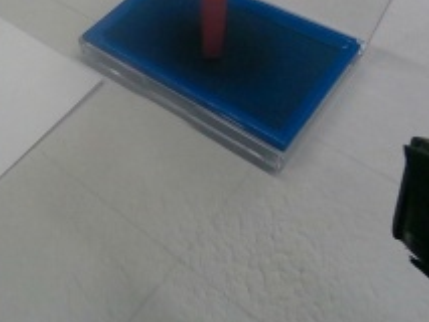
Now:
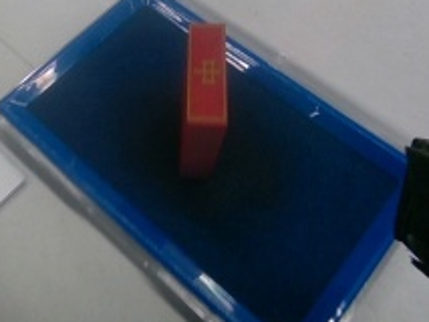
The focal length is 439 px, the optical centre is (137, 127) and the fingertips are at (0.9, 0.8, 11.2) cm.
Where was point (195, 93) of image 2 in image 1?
out of view
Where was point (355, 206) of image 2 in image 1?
[312, 63]
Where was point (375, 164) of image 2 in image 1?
[322, 42]
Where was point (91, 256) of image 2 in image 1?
[151, 117]
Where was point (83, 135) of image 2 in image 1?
[139, 43]
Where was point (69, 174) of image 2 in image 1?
[133, 63]
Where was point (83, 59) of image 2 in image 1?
[135, 6]
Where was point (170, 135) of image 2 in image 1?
[194, 36]
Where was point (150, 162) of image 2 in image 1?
[183, 52]
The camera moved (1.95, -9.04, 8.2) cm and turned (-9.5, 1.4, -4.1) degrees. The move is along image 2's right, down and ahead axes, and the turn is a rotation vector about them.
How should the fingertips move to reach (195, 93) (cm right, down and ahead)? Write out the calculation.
Match in image 1: out of view, so can't triangulate
Estimated depth: about 11.2 cm
Right of the camera = (x - centre x) * depth / focal length = (195 - 137) * 11.2 / 439 = 1.5 cm
Down from the camera = (y - centre y) * depth / focal length = (93 - 127) * 11.2 / 439 = -0.9 cm
Offset = (right, down, depth) - fingertips = (1.5, -0.9, 11.2) - (0.9, 0.8, 11.2) = (0.6, -1.7, 0.0) cm
Between the fingers? maybe
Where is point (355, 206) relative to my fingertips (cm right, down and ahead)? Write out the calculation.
Match in image 1: (312, 63)
Lens distortion: small
With the camera's turn undone = (312, 63) rotated by (9.5, -1.4, 4.1) degrees = (313, 0)
Disparity in y = 0 - 206 = -206 px
Pixels from centre = 0 - 127 = -127 px
Depth = (focal length * move down - pixels from centre * move ahead) / disparity = (439 * (-9.04) - (-127) * 8.2) / (-206) = (-3968.56 - (-1041.4)) / (-206) = -2927.16 / (-206) = 14.2 cm
Right of the camera = (x - centre x) * depth / focal length = (355 - 137) * 14.2 / 439 = 7.1 cm
Down from the camera = (y - centre y) * depth / focal length = (206 - 127) * 14.2 / 439 = 2.6 cm
Offset = (right, down, depth) - fingertips = (7.1, 2.6, 14.2) - (0.9, 0.8, 11.2) = (6.2, 1.8, 3.0) cm
Between the fingers? no
